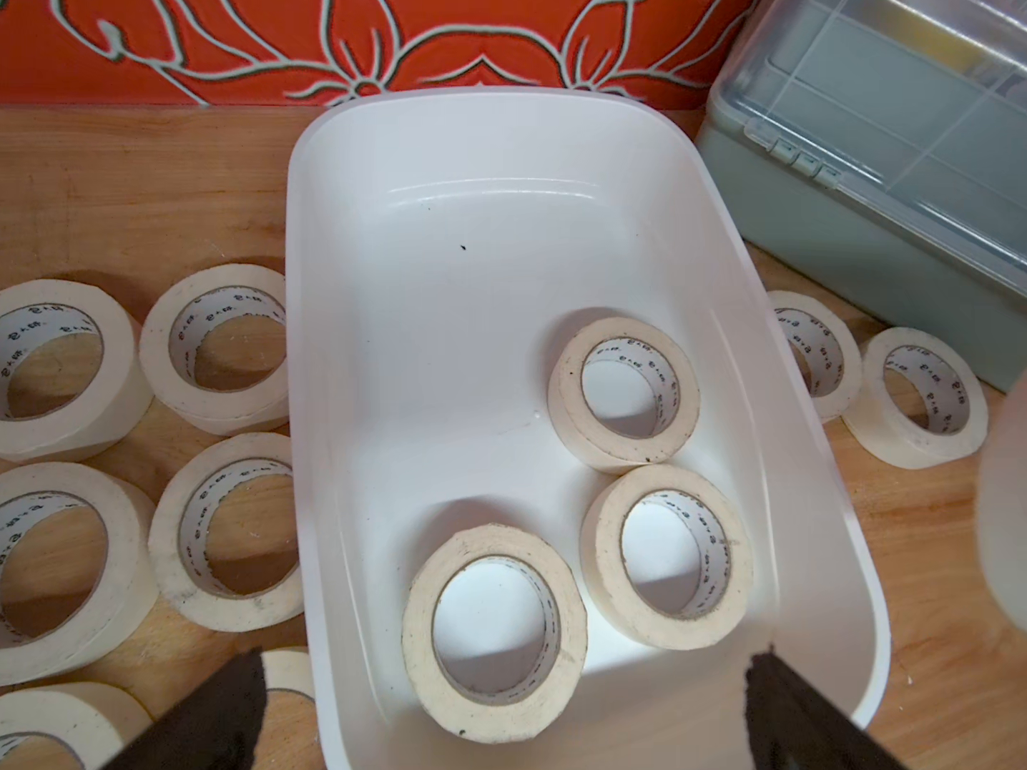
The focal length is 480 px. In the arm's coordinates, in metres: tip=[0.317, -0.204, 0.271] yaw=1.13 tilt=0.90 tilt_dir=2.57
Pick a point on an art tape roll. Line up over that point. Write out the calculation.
Art tape roll: at (40, 312)
Going straight down, the gripper lands at: (439, 646)
Error right in the image ~ -0.284 m
Error up in the image ~ 0.198 m
Image right, in the arm's axes = (cos(yaw), sin(yaw)) = (cos(1.13), sin(1.13)) = (0.427, 0.904)
Image up, in the arm's axes = (-sin(yaw), cos(yaw)) = (-0.904, 0.427)
Move = error right * image right + error up * image up = -0.284 * (0.427, 0.904) + 0.198 * (-0.904, 0.427) = (-0.300, -0.172) m
Goal = tip + move = (0.317, -0.204) + (-0.300, -0.172) = (0.017, -0.376) m
Distance to move = sqrt((-0.300)**2 + (-0.172)**2) = 0.346 m
Lined up before the move (within 0.02 m)? 0.346 >= 0.02, so no
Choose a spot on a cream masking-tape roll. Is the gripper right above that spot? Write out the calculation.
Cream masking-tape roll: at (221, 294)
Going straight down, the gripper lands at: (439, 646)
Error right in the image ~ -0.170 m
Error up in the image ~ 0.222 m
Image right, in the arm's axes = (cos(yaw), sin(yaw)) = (cos(1.13), sin(1.13)) = (0.427, 0.904)
Image up, in the arm's axes = (-sin(yaw), cos(yaw)) = (-0.904, 0.427)
Move = error right * image right + error up * image up = -0.170 * (0.427, 0.904) + 0.222 * (-0.904, 0.427) = (-0.273, -0.059) m
Goal = tip + move = (0.317, -0.204) + (-0.273, -0.059) = (0.044, -0.263) m
Distance to move = sqrt((-0.273)**2 + (-0.059)**2) = 0.279 m
Lined up (within 0.02 m)? 0.279 >= 0.02, so no
